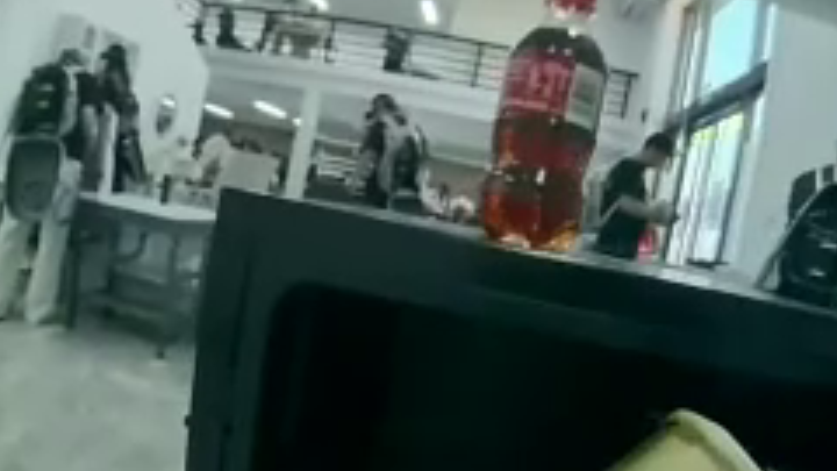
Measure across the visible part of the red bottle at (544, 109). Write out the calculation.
Physical size ≈ 5.3 cm
Edge pixels: (500, 102), (596, 119)
Apparent size = √((596 − 500)² + (119 − 102)²) = 97 px
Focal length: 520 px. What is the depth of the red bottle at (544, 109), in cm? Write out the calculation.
Distance from the camera = focal length × physical size ÷ apparent size = 520 × 5.3 ÷ 97 = 28.4 cm
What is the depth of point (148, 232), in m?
2.682
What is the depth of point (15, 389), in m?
1.823
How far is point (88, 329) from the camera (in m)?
2.701
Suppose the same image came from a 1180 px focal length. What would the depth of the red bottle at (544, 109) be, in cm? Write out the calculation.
Distance from the camera = focal length × physical size ÷ apparent size = 1180 × 5.3 ÷ 97 = 64.5 cm
